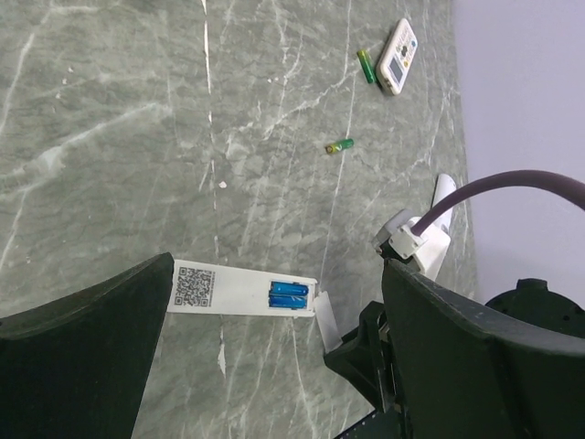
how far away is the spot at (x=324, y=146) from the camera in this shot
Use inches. 15.5 inches
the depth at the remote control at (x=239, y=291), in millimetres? 273 millimetres
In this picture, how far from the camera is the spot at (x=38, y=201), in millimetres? 205 millimetres
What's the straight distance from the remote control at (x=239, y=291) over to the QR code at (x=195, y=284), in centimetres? 3.9 centimetres
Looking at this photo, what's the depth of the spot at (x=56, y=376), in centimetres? 7.1 centimetres
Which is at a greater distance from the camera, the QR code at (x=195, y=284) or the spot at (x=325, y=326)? the spot at (x=325, y=326)
